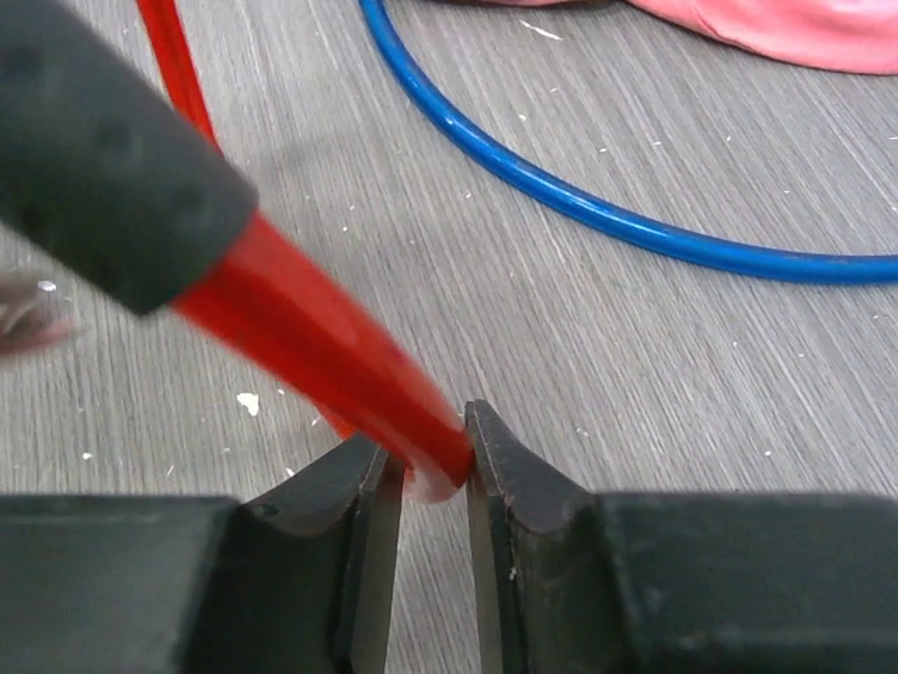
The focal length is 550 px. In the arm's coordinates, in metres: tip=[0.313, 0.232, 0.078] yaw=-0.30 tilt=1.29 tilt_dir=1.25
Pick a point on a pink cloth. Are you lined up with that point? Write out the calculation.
Pink cloth: at (849, 35)
Where the gripper would land, going straight down: (426, 460)
Offset right in the image ≈ 0.212 m
Offset up in the image ≈ 0.211 m
Image right, in the arm's axes = (cos(yaw), sin(yaw)) = (cos(-0.30), sin(-0.30)) = (0.955, -0.296)
Image up, in the arm's axes = (-sin(yaw), cos(yaw)) = (0.296, 0.955)
Move = offset right × image right + offset up × image up = 0.212 × (0.955, -0.296) + 0.211 × (0.296, 0.955) = (0.265, 0.139) m
Goal = tip + move = (0.313, 0.232) + (0.265, 0.139) = (0.578, 0.371) m
Distance to move = √(0.265² + 0.139²) = 0.299 m
Lined up (within 0.02 m)? 0.299 ≥ 0.02, so no
